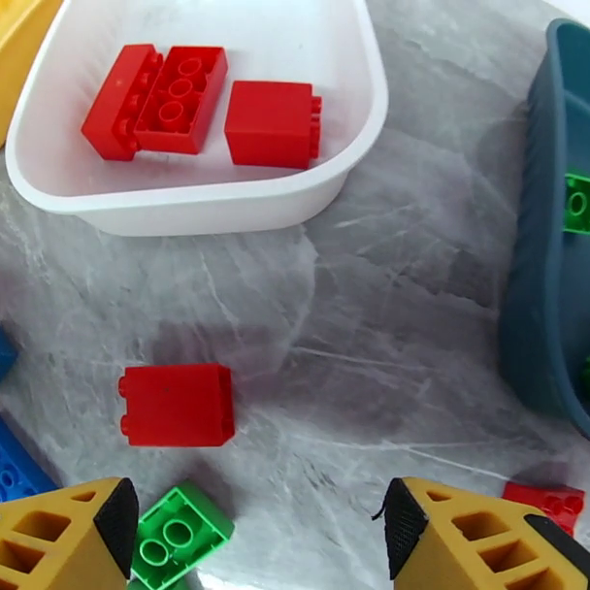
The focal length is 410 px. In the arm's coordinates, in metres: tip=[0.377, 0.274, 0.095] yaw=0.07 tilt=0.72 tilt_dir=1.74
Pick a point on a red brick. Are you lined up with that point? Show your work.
Red brick: pixel (176, 404)
Going straight down, the gripper lands at: (279, 452)
Offset right in the picture ~ -0.038 m
Offset up in the picture ~ 0.023 m
Picture right, in the arm's axes = (cos(yaw), sin(yaw)) = (cos(0.07), sin(0.07)) = (0.998, 0.070)
Picture up, in the arm's axes = (-sin(yaw), cos(yaw)) = (-0.070, 0.998)
Move = offset right * picture right + offset up * picture up = -0.038 * (0.998, 0.070) + 0.023 * (-0.070, 0.998) = (-0.040, 0.020) m
New position = tip + move = (0.377, 0.274) + (-0.040, 0.020) = (0.337, 0.294) m
Length of the move = sqrt((-0.040)**2 + 0.020**2) = 0.045 m
Lined up (within 0.02 m)? 0.045 >= 0.02, so no
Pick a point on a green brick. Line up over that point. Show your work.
Green brick: pixel (179, 540)
Going straight down, the gripper lands at: (279, 452)
Offset right in the picture ~ -0.042 m
Offset up in the picture ~ -0.038 m
Picture right, in the arm's axes = (cos(yaw), sin(yaw)) = (cos(0.07), sin(0.07)) = (0.998, 0.070)
Picture up, in the arm's axes = (-sin(yaw), cos(yaw)) = (-0.070, 0.998)
Move = offset right * picture right + offset up * picture up = -0.042 * (0.998, 0.070) + (-0.038) * (-0.070, 0.998) = (-0.039, -0.041) m
New position = tip + move = (0.377, 0.274) + (-0.039, -0.041) = (0.338, 0.233) m
Length of the move = sqrt((-0.039)**2 + (-0.041)**2) = 0.057 m
Lined up before the move (within 0.02 m)? 0.057 >= 0.02, so no
